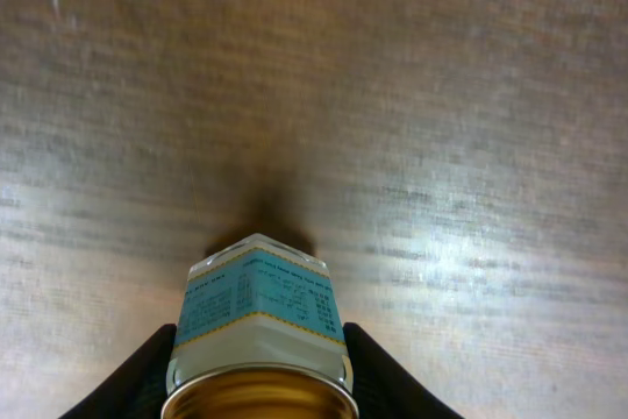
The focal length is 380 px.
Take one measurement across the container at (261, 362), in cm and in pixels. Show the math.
Physical size ≈ 3.6 cm
Edges: (178, 326), (341, 326)
Size in pixels = 341 - 178 = 163 px
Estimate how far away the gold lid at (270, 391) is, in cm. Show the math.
Physical size ≈ 3.2 cm
Edges: (175, 391), (345, 391)
Size in pixels = 345 - 175 = 170 px
Distance = focal length * physical size / size in pixels = 380 * 3.2 / 170 = 7.2 cm
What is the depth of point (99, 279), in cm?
11.8
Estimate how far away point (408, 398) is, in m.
0.059
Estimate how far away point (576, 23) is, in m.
0.079
